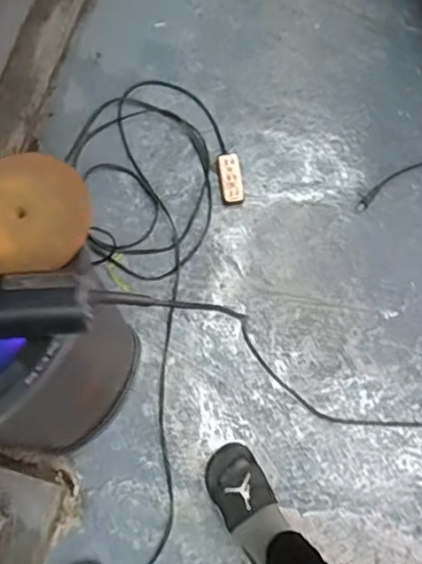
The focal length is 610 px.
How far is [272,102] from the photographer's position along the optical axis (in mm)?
1308

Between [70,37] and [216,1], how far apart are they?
0.334 meters

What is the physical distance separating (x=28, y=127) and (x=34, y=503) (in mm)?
724

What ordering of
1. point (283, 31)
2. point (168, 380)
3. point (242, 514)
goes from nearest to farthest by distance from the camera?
point (242, 514), point (168, 380), point (283, 31)

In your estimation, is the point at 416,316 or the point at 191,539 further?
the point at 416,316

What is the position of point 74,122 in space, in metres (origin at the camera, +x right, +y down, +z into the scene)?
(-0.286, -0.335, 1.266)

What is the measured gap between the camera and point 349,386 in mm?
1187

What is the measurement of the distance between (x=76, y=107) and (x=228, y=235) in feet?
1.386

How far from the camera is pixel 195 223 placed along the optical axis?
4.065 ft

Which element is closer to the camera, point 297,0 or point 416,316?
point 416,316

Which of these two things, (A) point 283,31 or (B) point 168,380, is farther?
(A) point 283,31

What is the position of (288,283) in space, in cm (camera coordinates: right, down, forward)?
(15.6, 0.2, 122.2)

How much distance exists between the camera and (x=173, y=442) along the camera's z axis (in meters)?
1.131

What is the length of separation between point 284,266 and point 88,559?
2.136 feet

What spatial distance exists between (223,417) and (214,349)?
130 millimetres

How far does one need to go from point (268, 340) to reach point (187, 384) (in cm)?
17.9

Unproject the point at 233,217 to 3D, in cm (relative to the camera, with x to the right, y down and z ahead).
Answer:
(4.7, -13.3, 124.8)

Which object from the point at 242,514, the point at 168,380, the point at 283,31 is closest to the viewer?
the point at 242,514

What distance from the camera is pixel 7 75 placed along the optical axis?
3.935ft

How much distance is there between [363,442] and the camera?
1167 mm

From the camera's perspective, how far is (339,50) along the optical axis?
1340mm

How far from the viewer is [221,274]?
121.7 cm

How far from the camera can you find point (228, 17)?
133.3cm
